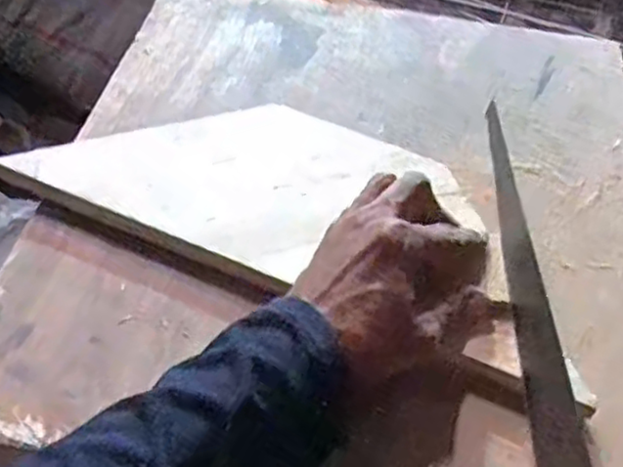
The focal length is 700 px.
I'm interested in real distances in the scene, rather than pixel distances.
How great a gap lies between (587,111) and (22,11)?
1.301 m

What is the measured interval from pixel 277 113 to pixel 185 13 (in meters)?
0.159

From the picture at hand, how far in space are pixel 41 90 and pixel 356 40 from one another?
3.880 feet

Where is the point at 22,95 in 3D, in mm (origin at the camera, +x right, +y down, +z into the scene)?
(-632, -303, 1554)

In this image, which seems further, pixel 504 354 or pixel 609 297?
pixel 609 297

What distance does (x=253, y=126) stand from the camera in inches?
19.56

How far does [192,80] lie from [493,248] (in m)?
0.269

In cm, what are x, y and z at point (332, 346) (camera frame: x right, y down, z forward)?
(1.0, 5.3, 32.9)

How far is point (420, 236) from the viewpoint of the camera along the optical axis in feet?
1.168

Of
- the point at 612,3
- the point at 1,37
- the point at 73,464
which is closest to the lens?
the point at 73,464

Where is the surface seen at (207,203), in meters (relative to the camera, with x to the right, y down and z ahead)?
(-0.064, -0.019, 0.438)

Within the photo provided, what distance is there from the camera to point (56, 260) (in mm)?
433

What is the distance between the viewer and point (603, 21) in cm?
221.5

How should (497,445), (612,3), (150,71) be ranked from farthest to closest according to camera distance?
(612,3) > (150,71) > (497,445)

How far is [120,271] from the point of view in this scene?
431 millimetres

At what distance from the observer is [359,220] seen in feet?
1.219

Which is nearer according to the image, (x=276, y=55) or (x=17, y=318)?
(x=17, y=318)

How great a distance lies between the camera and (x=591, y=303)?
434mm

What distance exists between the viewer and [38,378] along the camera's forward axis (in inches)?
15.18

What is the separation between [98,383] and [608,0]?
2.251 m

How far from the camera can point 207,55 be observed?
1.855ft

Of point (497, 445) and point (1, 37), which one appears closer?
point (497, 445)

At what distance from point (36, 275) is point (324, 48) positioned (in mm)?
289
